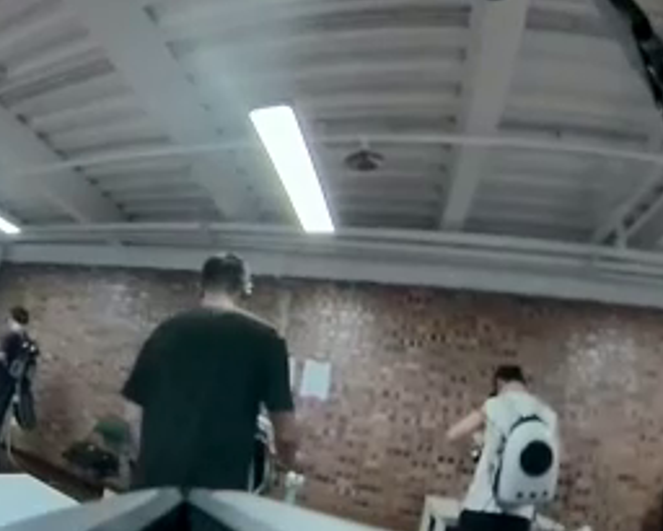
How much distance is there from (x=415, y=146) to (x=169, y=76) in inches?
62.38

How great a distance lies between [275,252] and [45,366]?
8.712ft

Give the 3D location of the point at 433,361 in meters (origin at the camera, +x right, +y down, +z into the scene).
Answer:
(0.794, 0.706, 3.075)

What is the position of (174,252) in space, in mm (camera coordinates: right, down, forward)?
(-1474, -145, 3559)

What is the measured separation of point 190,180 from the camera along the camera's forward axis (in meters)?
3.16

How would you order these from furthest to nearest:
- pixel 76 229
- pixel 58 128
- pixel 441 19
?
pixel 76 229 > pixel 58 128 > pixel 441 19

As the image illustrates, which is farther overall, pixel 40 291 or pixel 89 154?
pixel 40 291

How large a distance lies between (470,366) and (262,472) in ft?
6.64

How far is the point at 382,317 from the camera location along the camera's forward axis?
3.23 m

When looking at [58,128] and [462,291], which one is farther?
[462,291]

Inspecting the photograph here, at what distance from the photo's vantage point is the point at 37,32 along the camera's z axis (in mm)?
1637

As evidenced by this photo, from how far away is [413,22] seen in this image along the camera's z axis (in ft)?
5.92

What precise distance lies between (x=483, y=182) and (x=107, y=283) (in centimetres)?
344.8

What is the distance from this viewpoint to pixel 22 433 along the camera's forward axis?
285.0cm

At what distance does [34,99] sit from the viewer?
2.12m

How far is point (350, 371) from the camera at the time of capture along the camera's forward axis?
3.06 meters

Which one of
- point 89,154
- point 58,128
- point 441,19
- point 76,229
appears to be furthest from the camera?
point 76,229

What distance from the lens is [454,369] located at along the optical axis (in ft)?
10.00

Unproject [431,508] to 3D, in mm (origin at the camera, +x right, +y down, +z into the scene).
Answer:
(730, 1504, 2364)

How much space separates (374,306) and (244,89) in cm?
190.4

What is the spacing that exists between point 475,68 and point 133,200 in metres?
3.12

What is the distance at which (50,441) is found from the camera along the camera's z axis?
9.286 ft

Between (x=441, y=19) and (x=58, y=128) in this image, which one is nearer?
(x=441, y=19)
